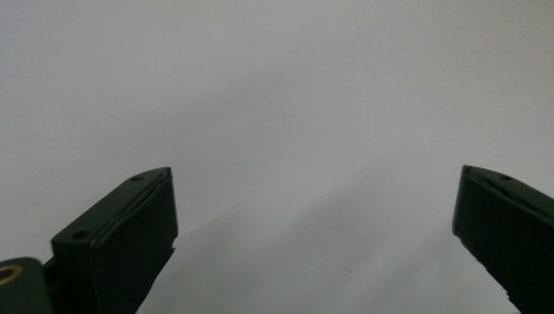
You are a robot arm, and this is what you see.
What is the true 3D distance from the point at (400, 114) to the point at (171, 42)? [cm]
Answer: 12.7
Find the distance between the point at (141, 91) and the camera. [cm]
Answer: 15.2
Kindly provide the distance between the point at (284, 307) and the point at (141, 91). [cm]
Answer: 11.8
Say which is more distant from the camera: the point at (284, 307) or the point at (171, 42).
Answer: point at (171, 42)
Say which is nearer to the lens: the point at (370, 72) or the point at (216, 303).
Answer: point at (216, 303)
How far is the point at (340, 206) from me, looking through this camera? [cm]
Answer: 12.7
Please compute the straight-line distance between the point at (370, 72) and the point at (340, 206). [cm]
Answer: 8.0
